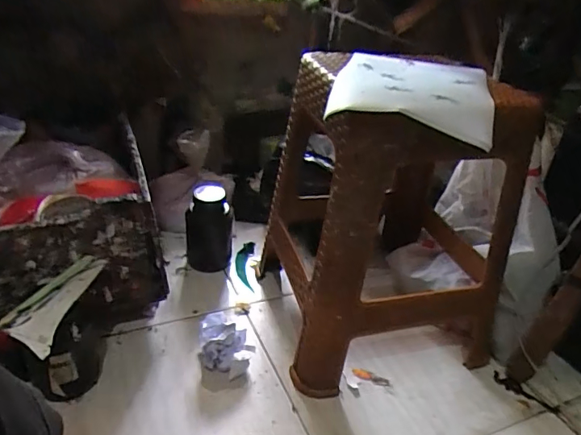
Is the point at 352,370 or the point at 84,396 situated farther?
the point at 352,370

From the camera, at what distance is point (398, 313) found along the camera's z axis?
2.388 feet

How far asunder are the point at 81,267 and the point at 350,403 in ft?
1.557

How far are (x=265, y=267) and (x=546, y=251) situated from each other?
1.769ft

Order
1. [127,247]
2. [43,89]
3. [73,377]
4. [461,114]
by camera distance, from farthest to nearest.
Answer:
[43,89] → [127,247] → [73,377] → [461,114]

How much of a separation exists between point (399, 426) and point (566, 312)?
32.6 centimetres

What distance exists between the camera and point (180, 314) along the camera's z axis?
0.905 m

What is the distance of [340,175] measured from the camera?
0.631 m

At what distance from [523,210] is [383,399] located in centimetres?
40.1

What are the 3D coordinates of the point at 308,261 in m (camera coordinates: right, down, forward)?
(0.042, 0.102, 1.095)

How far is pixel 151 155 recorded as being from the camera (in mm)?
1298

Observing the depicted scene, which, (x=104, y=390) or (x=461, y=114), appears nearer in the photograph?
(x=461, y=114)

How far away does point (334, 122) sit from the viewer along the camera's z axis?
0.635 m

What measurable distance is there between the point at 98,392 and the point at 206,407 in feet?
0.547

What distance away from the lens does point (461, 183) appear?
936mm

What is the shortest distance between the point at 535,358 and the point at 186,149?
0.885 m

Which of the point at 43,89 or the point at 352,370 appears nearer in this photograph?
the point at 352,370

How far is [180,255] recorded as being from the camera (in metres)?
1.070

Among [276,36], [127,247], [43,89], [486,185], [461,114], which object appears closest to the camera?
[461,114]

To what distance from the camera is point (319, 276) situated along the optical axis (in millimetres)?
695

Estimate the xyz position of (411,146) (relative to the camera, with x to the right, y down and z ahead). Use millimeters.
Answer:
(148, -87, 578)

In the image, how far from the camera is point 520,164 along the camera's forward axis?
66.4 cm

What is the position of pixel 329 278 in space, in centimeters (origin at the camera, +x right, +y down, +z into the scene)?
(5.7, 8.9, 68.9)
